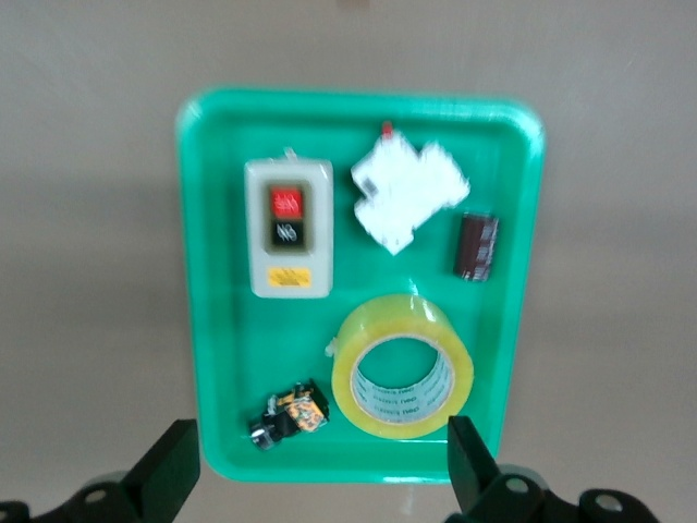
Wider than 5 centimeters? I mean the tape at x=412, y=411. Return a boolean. true
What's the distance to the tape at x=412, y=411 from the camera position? 35.6 centimeters
